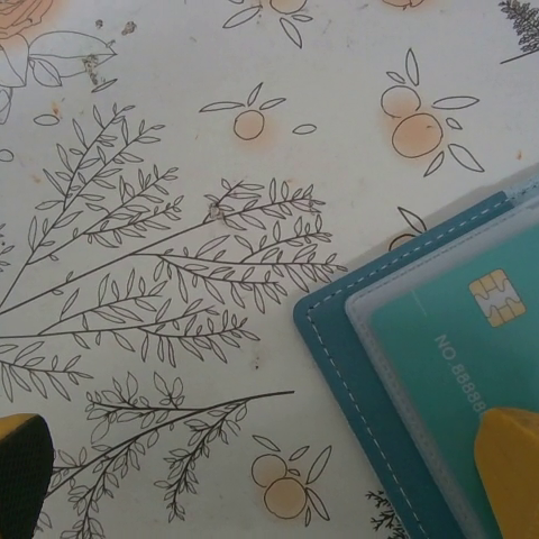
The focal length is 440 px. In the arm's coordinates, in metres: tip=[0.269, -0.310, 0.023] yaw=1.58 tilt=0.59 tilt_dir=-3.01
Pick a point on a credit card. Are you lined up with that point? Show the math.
Credit card: pixel (528, 326)
Going straight down, the gripper lands at: (268, 419)
Gap right in the picture: about 0.059 m
Gap up in the picture: about 0.021 m
Picture right, in the arm's axes = (cos(yaw), sin(yaw)) = (cos(1.58), sin(1.58)) = (-0.009, 1.000)
Picture up, in the arm's axes = (-sin(yaw), cos(yaw)) = (-1.000, -0.009)
Move = gap right * picture right + gap up * picture up = 0.059 * (-0.009, 1.000) + 0.021 * (-1.000, -0.009) = (-0.022, 0.059) m
New position = tip + move = (0.269, -0.310) + (-0.022, 0.059) = (0.247, -0.251) m
Length of the move = sqrt((-0.022)^2 + 0.059^2) = 0.063 m
Lined up (within 0.02 m)? 0.063 >= 0.02, so no
